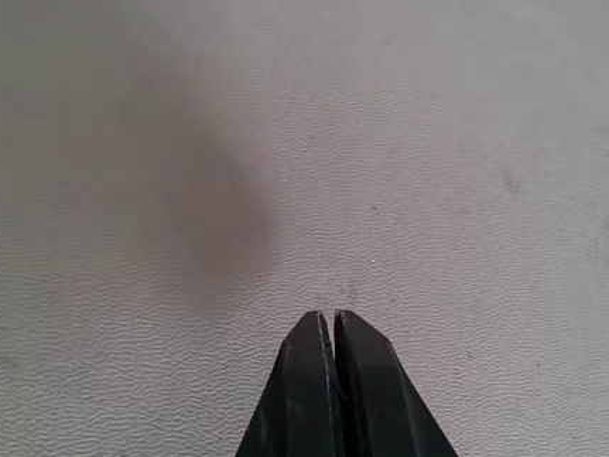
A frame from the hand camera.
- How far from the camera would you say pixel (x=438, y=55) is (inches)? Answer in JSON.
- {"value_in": 6.6}
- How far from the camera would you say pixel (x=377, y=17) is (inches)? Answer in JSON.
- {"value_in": 6.6}
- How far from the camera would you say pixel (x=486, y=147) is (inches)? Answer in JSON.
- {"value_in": 6.3}
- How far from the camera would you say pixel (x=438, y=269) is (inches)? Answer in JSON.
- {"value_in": 5.4}
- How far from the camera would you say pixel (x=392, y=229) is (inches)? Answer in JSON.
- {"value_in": 5.4}
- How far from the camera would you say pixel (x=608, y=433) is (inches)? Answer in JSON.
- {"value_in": 5.2}
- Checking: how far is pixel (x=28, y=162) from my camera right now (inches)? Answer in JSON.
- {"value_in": 4.4}
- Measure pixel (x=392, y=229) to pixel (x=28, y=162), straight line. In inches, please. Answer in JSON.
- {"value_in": 3.3}
